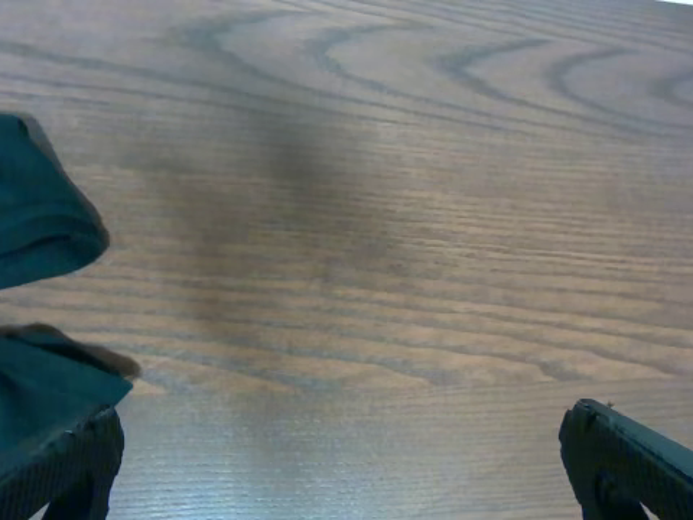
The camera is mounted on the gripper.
Q1. Would you say the spot at pixel (667, 218) or the spot at pixel (267, 494) is farther from the camera? Answer in a sentence.
A1. The spot at pixel (667, 218), it's more distant.

Q2. Would you say the spot at pixel (71, 318) or the spot at pixel (441, 253) is farther from the camera? Answer in a sentence.
A2. The spot at pixel (441, 253), it's more distant.

Q3. please estimate depth for the spot at pixel (513, 497)
[millimetres] Answer in a sentence.
A3. Its depth is about 290 mm.

Q4. How far off is the spot at pixel (667, 218) from the spot at pixel (513, 497) (millimetres)? Tell me briefly.
A4. Just about 254 mm.

Q5. I'd like the distance from the camera to the spot at pixel (669, 409). [millimetres] Answer in a sentence.
A5. I'd say 327 mm.

Q6. What's the depth of the spot at pixel (345, 370) in this frame (millimetres)? Tell me briefly.
A6. Somewhere near 294 mm.

